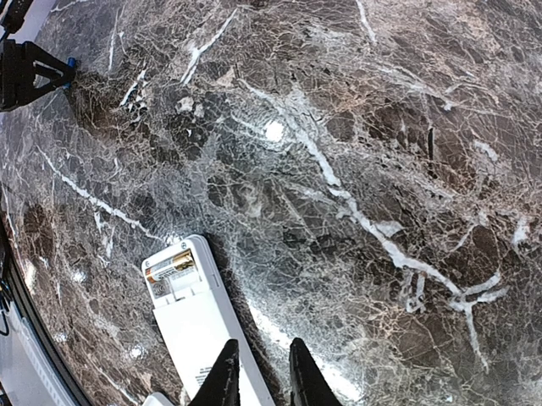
depth to the spot at pixel 407,139 (inches)	5.3
the spot at pixel 188,134 camera distance (inches)	7.5
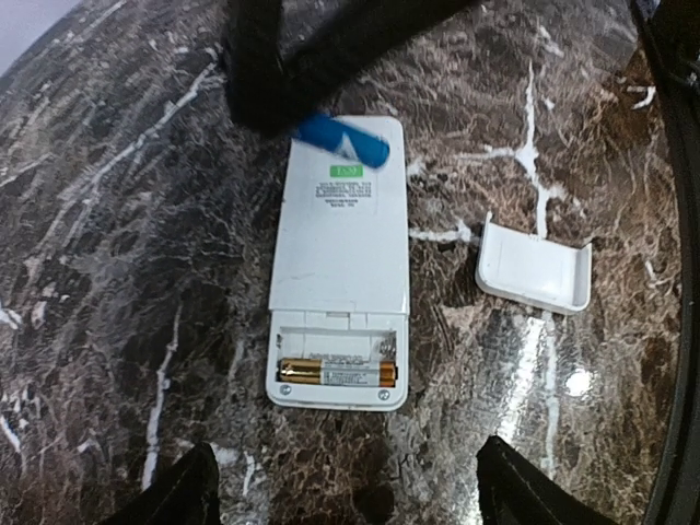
depth to the spot at pixel 453,101 (inches)	8.1
the spot at pixel 366,330 camera distance (inches)	5.5
